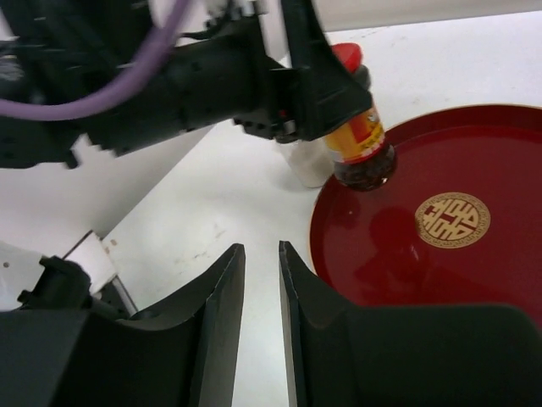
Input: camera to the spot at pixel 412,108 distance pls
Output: 48.2 centimetres
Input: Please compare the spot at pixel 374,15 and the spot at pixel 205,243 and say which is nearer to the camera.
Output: the spot at pixel 205,243
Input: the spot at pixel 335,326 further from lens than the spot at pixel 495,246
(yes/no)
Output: no
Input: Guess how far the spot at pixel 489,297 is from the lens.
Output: 28.2 centimetres
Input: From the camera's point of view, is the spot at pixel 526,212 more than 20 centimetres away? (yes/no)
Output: yes
